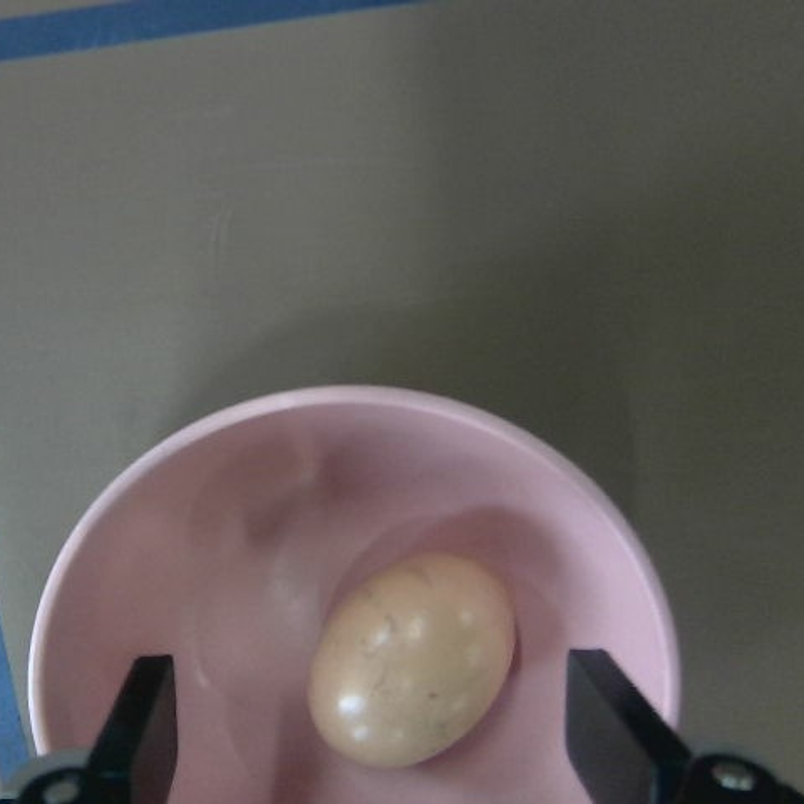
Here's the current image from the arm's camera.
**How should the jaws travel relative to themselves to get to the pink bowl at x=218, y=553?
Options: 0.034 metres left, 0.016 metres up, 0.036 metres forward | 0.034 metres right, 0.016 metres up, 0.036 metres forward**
0.034 metres left, 0.016 metres up, 0.036 metres forward

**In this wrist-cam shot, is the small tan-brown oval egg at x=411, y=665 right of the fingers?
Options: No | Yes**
Yes

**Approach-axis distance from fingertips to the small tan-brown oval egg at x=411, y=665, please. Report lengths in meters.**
0.018 metres

